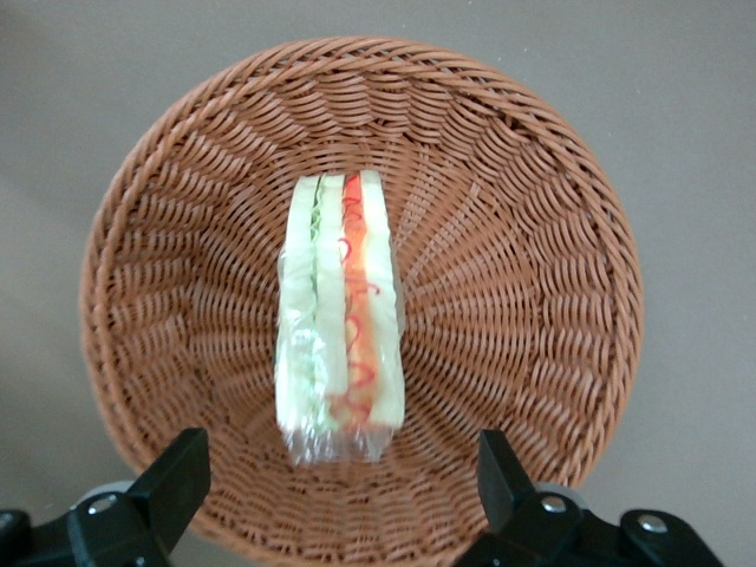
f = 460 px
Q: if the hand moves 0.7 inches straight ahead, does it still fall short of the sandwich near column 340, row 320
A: Yes
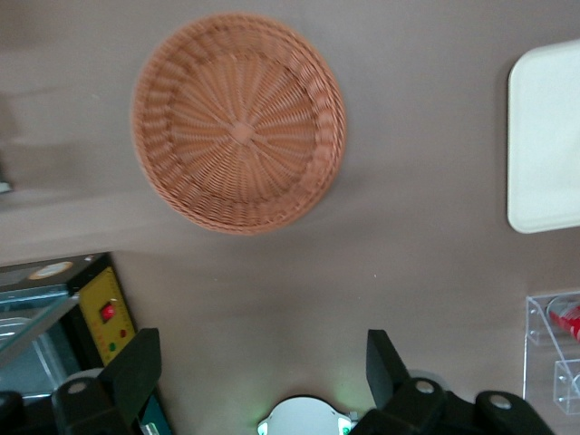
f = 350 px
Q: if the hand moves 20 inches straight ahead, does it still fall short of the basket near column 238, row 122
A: No
